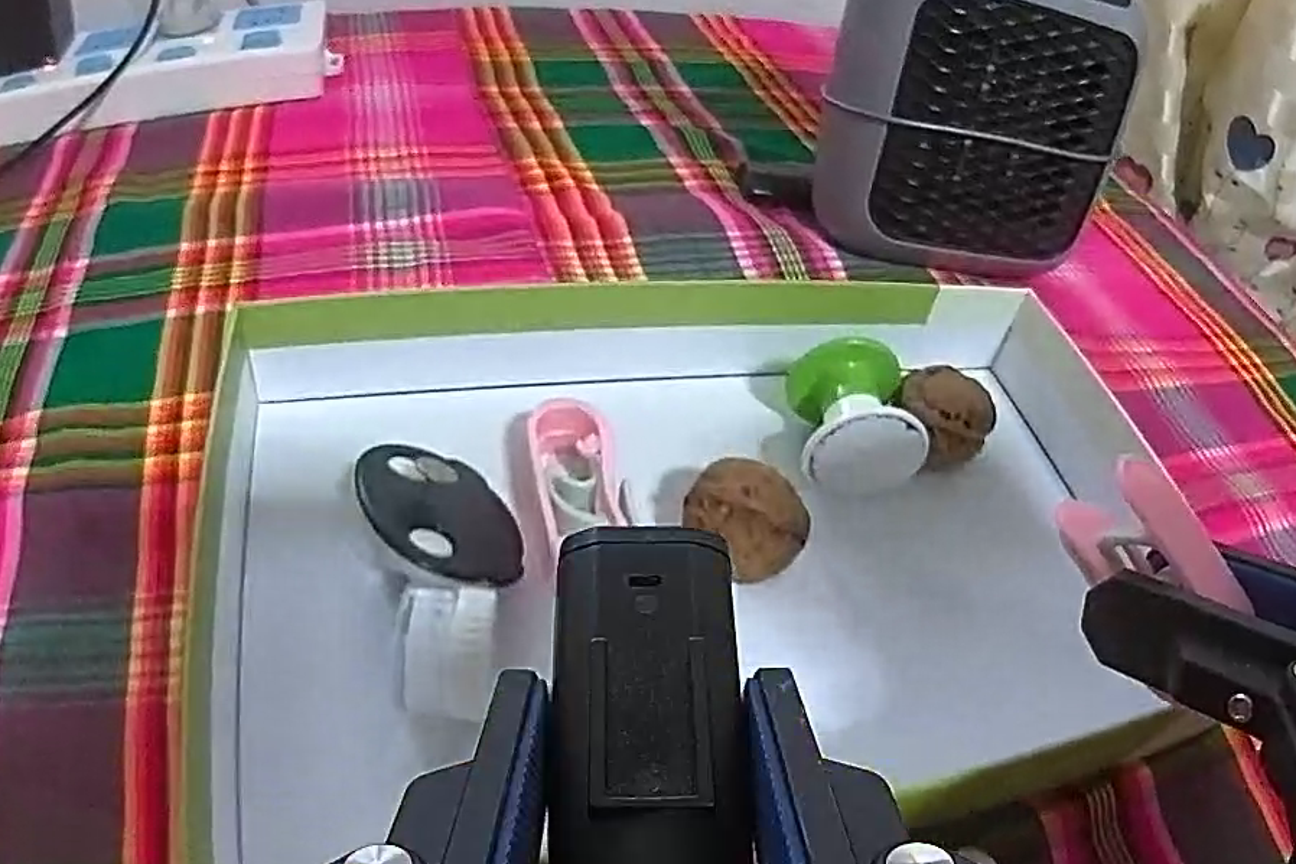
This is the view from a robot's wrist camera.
Looking through the camera, the power strip @ <211, 67> is about 33.3 centimetres away.
For the white roll @ <443, 638>, the width is 1.8 centimetres.
Comparing how far the green-and-white knob @ <855, 414> and the grey heater @ <984, 126> are from the camera, the nearer is the green-and-white knob.
In terms of distance to the camera, between the pink clip @ <566, 472> and the white roll @ <443, 638> the larger belongs to the pink clip.
The vector from the grey heater @ <984, 126> to the green-and-white knob @ <855, 414> has a length of 13.7 centimetres.
